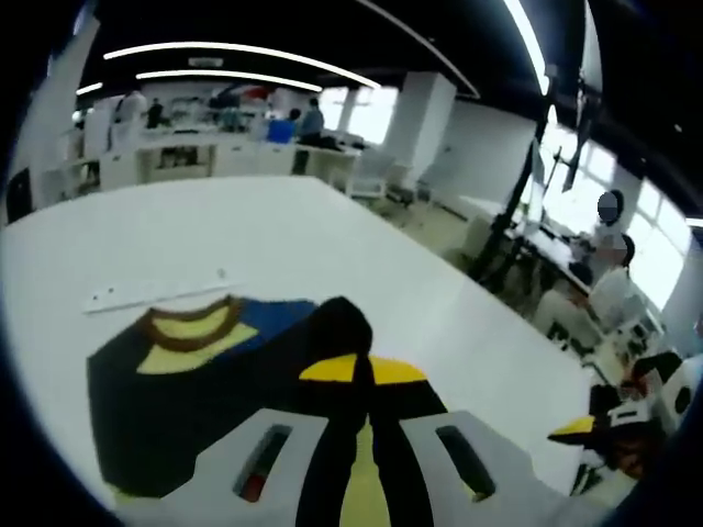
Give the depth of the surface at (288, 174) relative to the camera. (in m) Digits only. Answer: 2.11
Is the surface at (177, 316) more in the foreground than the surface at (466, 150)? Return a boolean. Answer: true
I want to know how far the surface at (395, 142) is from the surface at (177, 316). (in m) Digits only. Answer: 4.39
